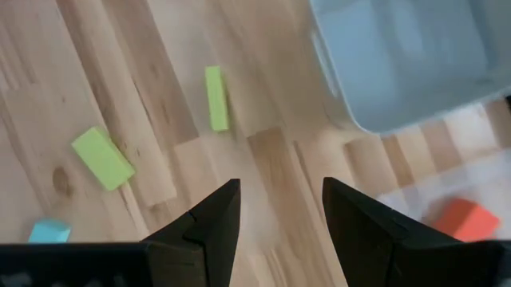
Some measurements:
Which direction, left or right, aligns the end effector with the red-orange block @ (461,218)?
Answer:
right
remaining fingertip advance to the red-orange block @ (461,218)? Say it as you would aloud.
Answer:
eleven centimetres
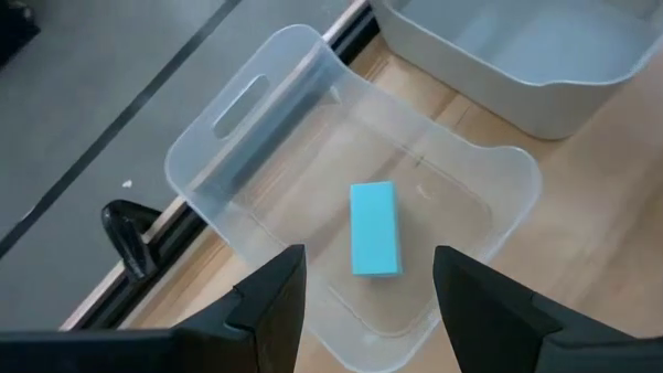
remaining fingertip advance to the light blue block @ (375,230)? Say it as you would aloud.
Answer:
eleven centimetres
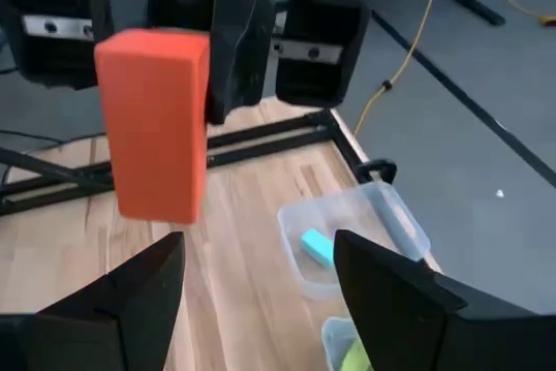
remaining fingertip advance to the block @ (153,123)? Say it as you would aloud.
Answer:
two centimetres
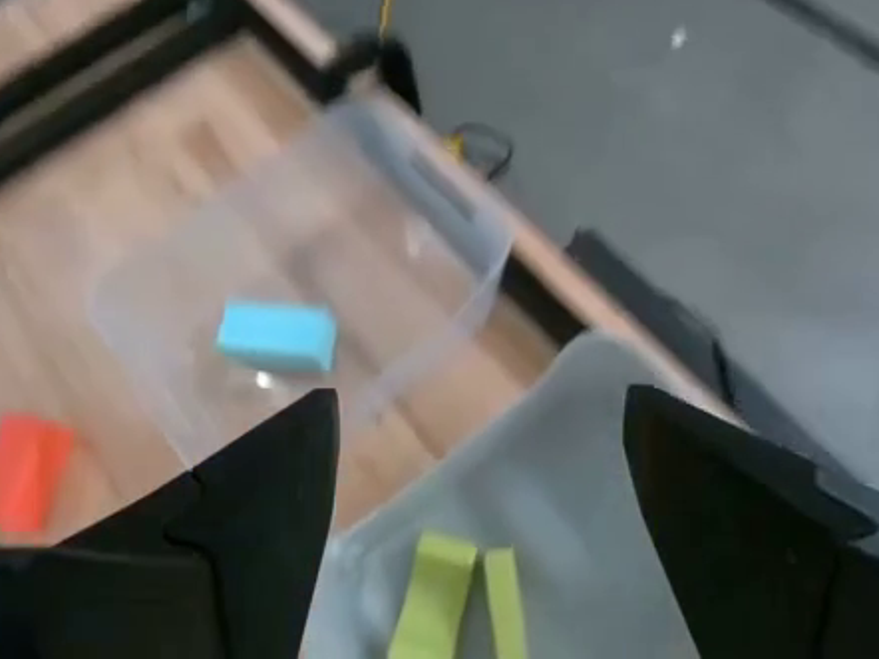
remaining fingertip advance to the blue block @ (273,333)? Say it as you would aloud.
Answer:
twenty-five centimetres
